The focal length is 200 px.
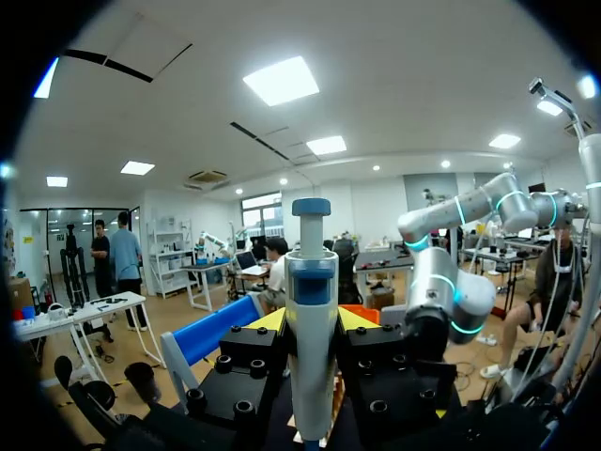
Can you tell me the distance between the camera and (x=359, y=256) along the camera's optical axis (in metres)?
2.807

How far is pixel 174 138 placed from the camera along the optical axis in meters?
2.067

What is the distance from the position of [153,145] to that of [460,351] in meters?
4.424

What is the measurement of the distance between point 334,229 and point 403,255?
3229mm

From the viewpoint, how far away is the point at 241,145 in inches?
111.13

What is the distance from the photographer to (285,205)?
5.848 meters

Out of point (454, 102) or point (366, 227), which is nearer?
point (454, 102)

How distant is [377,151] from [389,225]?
2249mm

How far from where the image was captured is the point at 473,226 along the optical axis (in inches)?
167.66

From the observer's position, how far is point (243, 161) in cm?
349.1

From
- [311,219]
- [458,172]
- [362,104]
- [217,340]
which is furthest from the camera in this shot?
[458,172]

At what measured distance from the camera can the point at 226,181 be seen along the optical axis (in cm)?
457.6

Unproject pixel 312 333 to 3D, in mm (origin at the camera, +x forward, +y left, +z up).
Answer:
(80, -1, -43)

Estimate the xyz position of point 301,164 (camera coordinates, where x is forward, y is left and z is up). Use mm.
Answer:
(4134, 184, 1522)

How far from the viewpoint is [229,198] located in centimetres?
582.4

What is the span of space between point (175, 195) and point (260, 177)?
2.354m

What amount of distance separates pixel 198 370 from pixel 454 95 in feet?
13.470

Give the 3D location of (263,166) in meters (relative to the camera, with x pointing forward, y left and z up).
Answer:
(4.005, 1.002, 1.461)

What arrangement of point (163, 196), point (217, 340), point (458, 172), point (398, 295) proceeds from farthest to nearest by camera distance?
1. point (458, 172)
2. point (163, 196)
3. point (398, 295)
4. point (217, 340)

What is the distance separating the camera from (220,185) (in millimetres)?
4608

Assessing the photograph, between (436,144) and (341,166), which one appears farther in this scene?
(341,166)

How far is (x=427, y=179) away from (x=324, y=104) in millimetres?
4238

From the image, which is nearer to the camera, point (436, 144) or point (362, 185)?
point (436, 144)
